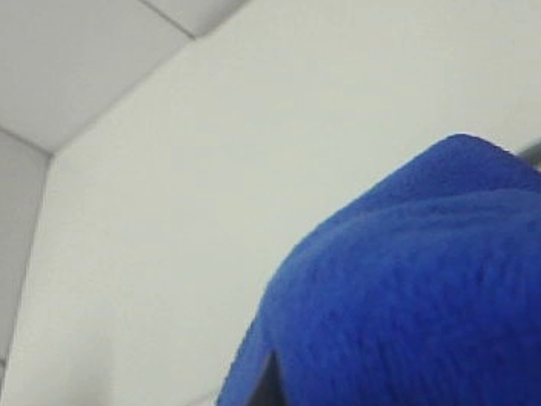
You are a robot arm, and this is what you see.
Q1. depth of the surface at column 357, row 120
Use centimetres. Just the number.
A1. 74.9

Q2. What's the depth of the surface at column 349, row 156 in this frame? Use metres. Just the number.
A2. 0.737

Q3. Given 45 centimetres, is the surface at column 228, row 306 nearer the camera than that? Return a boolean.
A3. False

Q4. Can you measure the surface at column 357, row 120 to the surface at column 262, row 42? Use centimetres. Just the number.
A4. 25.2

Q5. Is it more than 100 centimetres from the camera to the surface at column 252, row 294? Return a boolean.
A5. False

